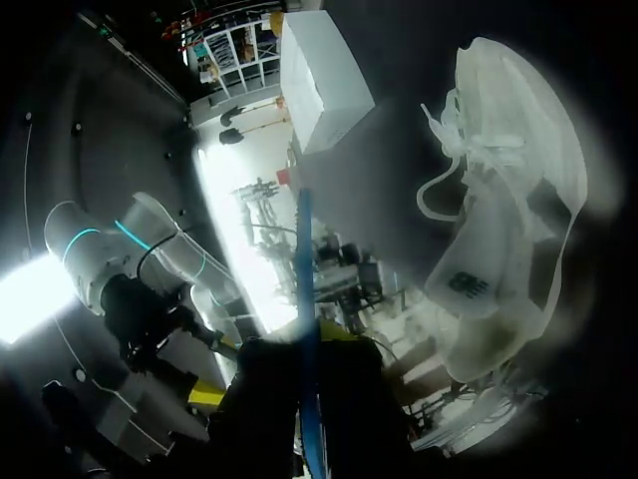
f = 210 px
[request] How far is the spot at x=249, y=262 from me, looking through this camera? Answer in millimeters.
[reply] Roughly 4564 mm.
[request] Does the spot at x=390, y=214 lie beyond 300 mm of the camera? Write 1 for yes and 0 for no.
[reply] 1
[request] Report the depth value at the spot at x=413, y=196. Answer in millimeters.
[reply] Roughly 325 mm from the viewpoint.
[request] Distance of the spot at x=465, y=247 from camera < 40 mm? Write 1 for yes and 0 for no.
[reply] 0
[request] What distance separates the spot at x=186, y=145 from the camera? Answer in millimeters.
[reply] The camera is 3900 mm from the spot at x=186, y=145.
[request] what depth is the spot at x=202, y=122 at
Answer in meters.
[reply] That's 3.844 m.
